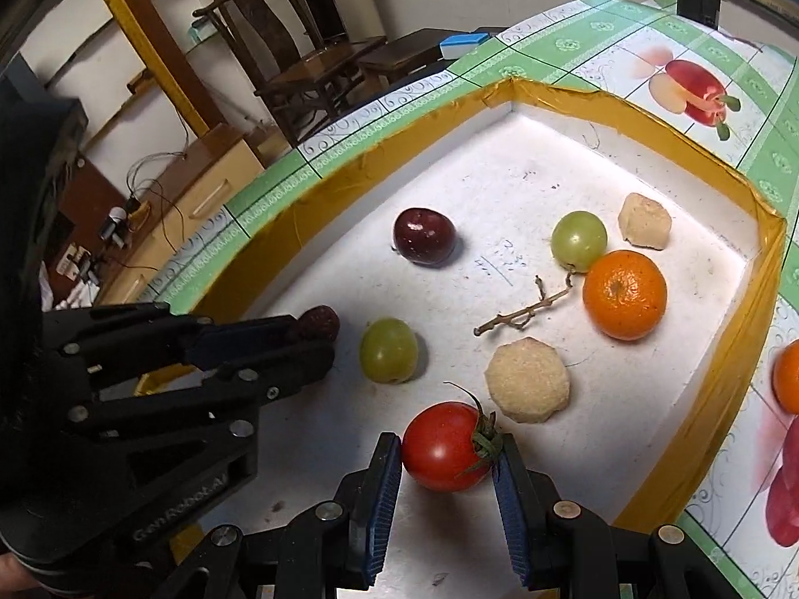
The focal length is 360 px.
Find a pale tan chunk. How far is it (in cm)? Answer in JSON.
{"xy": [526, 375], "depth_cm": 12.7}
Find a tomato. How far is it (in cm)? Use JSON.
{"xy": [439, 456], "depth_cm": 11.2}
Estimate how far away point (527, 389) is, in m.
0.125
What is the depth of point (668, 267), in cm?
14.9
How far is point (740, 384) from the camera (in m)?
0.087
